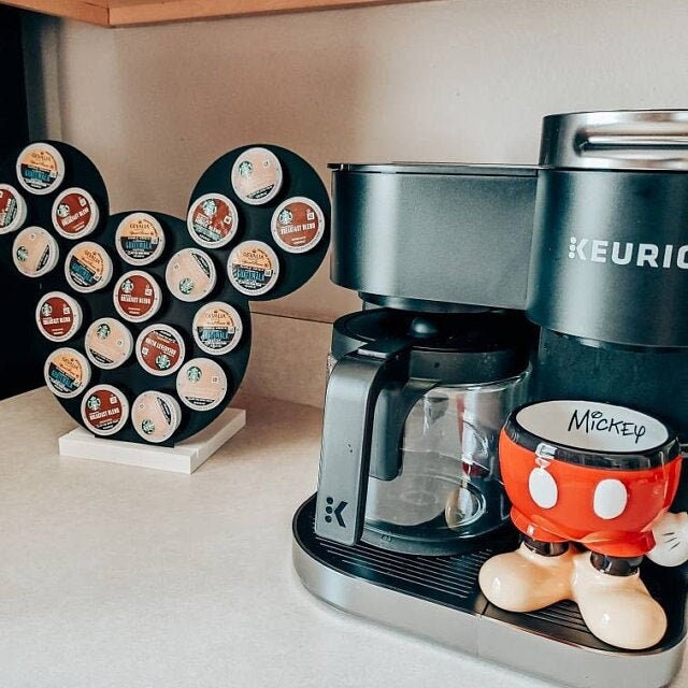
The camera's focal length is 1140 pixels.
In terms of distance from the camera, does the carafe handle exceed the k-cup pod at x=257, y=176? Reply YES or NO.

NO

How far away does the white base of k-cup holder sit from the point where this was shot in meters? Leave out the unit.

1.00

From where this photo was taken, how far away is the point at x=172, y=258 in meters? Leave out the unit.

1.01

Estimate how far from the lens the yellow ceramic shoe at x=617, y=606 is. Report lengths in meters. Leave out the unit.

0.72

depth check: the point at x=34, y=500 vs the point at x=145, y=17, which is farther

point at x=145, y=17

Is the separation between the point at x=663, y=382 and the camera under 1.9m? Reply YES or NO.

YES

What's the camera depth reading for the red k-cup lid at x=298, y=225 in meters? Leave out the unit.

0.97

